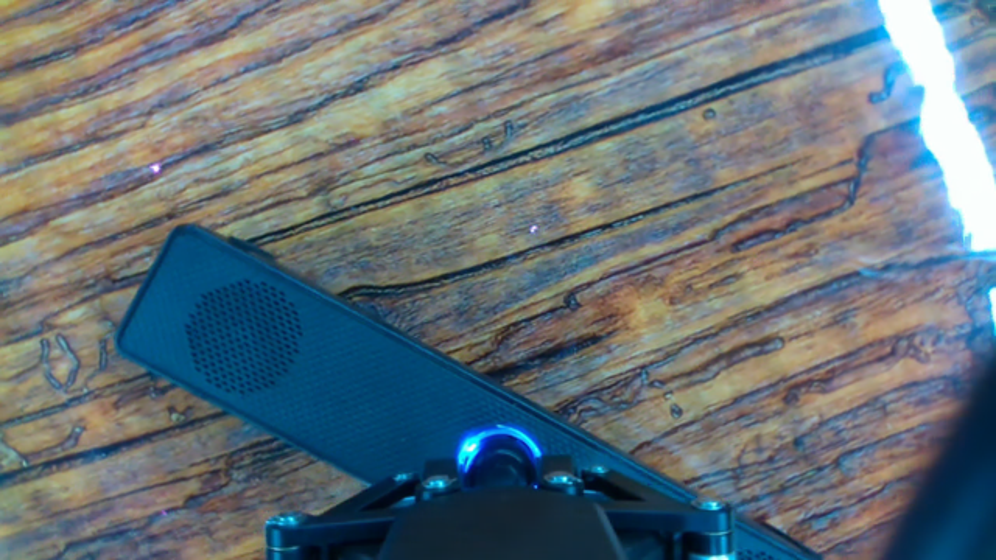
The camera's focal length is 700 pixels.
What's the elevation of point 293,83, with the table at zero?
0.0 cm
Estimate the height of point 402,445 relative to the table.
5.6 cm
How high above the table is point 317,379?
5.7 cm
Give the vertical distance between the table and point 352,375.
5.6 cm
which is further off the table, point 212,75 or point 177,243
Point 177,243
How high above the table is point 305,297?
5.5 cm
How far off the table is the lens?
33.3 cm
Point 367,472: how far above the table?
5.7 cm
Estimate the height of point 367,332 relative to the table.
5.5 cm
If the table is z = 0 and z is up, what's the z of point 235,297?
5.5 cm
